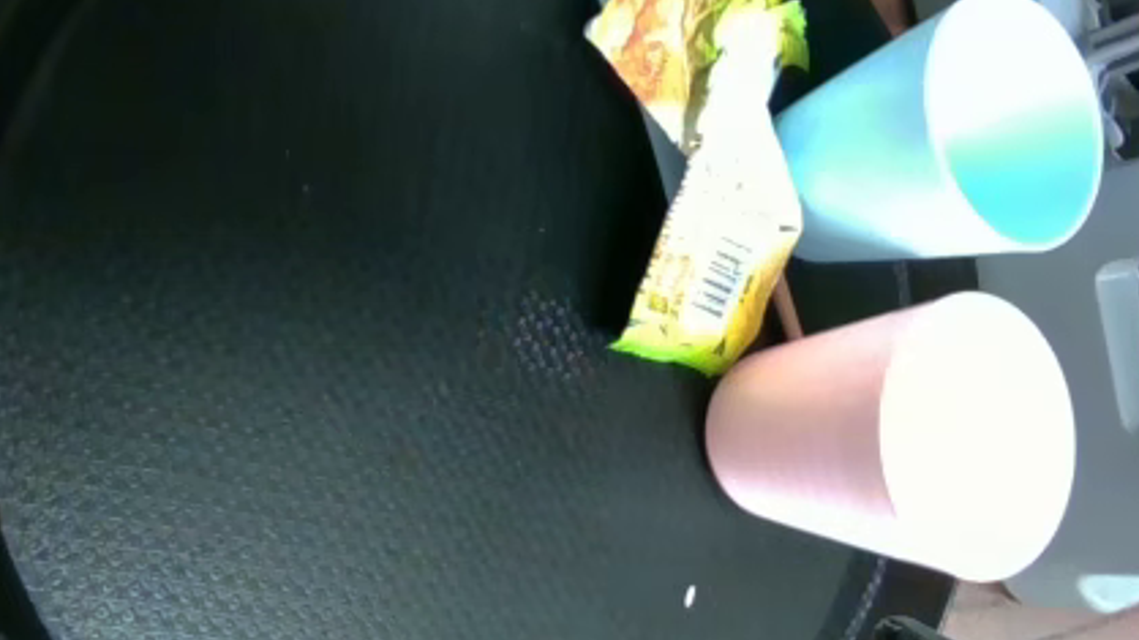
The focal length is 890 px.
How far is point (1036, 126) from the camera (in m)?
0.28
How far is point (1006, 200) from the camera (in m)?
0.28
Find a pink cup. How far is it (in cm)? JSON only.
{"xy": [889, 426], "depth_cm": 22.3}
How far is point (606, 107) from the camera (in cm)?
29.7
